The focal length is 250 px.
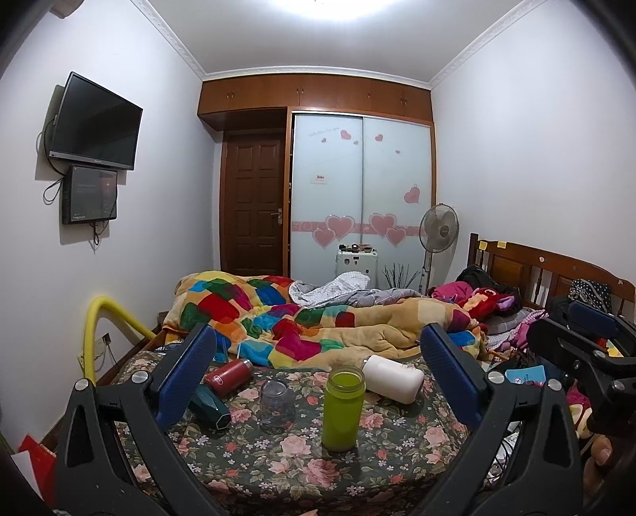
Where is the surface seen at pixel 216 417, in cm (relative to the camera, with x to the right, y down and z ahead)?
(-19.4, 30.7, 35.8)

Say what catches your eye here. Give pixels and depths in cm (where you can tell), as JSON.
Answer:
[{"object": "green bottle", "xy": [343, 409], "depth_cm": 31.4}, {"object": "dark teal bottle", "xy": [211, 407], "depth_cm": 37.2}, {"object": "red bottle", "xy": [227, 373], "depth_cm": 48.8}, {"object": "counter", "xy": [397, 448], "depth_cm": 33.5}, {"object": "television", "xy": [96, 123]}, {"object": "fan", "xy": [438, 231], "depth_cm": 190.0}]

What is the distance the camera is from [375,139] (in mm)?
2275

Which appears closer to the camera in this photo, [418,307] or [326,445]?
[326,445]

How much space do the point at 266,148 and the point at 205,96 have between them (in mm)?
1055

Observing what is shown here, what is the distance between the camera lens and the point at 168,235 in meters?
1.886

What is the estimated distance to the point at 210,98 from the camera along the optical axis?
208.7 cm

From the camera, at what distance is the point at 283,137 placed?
281.2cm

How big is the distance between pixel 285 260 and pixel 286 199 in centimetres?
61.2

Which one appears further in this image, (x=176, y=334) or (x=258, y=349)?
(x=176, y=334)

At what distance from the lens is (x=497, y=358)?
821 millimetres

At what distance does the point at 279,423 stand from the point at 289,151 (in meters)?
2.309

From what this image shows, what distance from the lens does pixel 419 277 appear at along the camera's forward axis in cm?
233.0

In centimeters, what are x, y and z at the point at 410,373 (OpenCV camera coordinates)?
(19.5, 25.0, 45.2)

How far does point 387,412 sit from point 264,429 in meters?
0.260

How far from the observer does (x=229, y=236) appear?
9.906 ft

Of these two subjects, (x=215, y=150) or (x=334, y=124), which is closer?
(x=334, y=124)

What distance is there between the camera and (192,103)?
193.0cm
